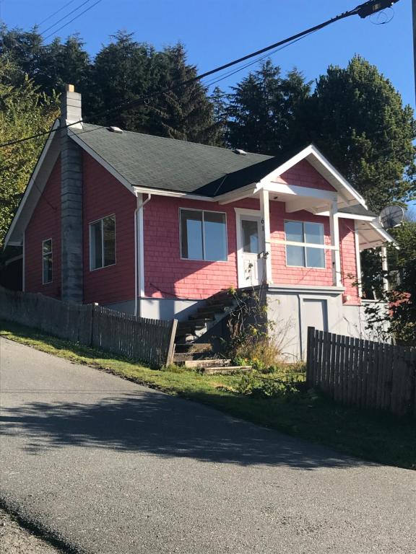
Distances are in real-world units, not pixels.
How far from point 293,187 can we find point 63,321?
301 inches

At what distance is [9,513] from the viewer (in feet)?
17.6

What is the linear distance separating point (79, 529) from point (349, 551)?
2.08 m

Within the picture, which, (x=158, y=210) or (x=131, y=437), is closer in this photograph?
(x=131, y=437)

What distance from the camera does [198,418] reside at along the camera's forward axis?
9539 millimetres

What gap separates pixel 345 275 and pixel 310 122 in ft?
72.9

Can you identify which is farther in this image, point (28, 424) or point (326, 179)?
point (326, 179)

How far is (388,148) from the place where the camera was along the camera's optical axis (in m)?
38.4

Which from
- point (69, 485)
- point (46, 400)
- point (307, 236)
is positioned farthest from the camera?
point (307, 236)

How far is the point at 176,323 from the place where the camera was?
536 inches

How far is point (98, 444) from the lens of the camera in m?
7.75

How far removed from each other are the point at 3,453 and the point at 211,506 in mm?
2829

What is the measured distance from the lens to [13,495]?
575cm

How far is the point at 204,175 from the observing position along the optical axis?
19547mm

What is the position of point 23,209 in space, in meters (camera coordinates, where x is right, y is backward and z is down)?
(-6.97, -23.75, -2.55)

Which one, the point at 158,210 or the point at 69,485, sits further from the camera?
the point at 158,210

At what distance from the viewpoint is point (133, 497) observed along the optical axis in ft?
19.1

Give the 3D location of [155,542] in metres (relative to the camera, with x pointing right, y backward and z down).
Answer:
(-0.39, -4.74, 2.00)

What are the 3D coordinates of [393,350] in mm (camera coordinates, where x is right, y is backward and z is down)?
(2913, -9891, 1164)

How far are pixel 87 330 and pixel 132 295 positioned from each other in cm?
171

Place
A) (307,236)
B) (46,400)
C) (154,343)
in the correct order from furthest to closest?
1. (307,236)
2. (154,343)
3. (46,400)

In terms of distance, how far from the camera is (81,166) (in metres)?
21.0

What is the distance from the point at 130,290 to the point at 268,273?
12.9 ft
